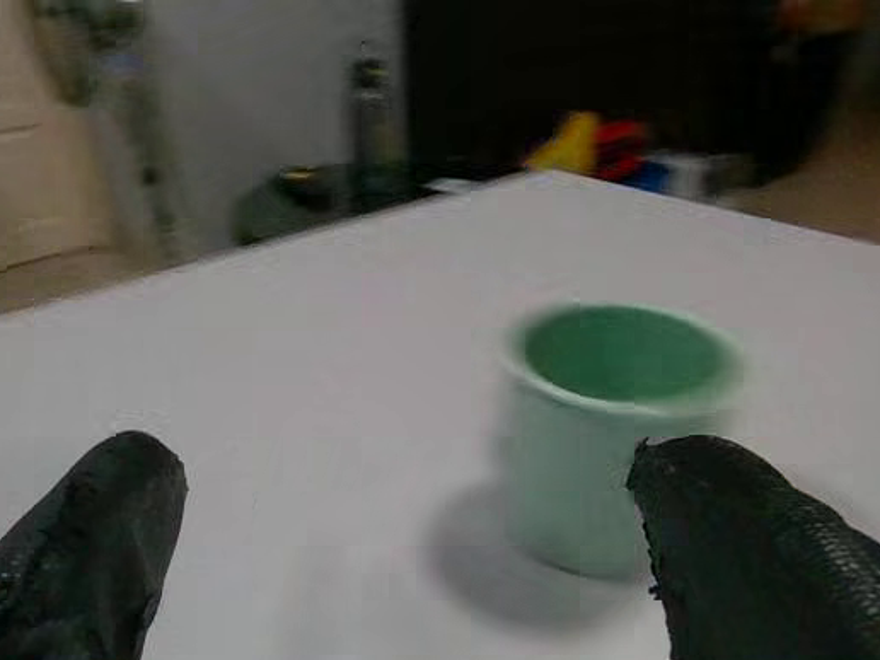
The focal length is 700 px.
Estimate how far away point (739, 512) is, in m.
0.075
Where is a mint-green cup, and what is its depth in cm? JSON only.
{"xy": [618, 425], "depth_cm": 23.5}
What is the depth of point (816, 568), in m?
0.066
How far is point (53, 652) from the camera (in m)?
0.064
